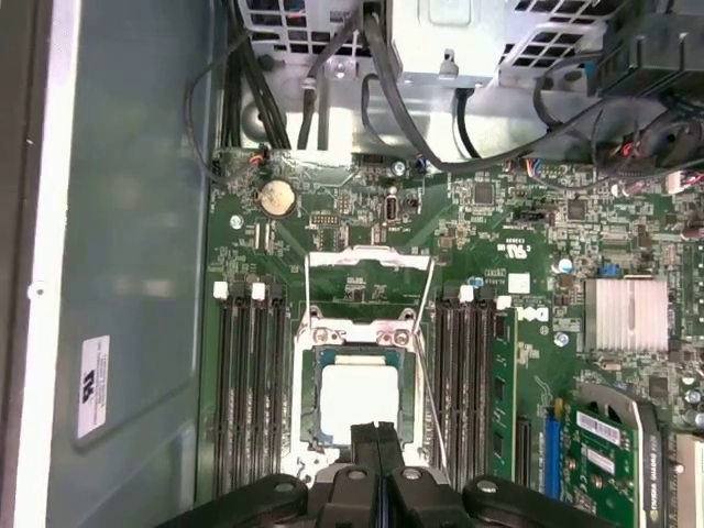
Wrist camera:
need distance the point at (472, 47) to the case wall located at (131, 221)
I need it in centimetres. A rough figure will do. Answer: 15 cm.
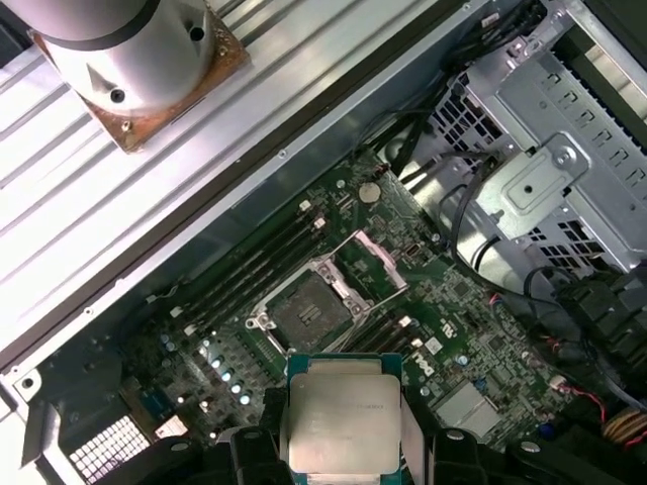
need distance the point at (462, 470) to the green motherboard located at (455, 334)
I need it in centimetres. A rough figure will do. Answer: 29 cm.
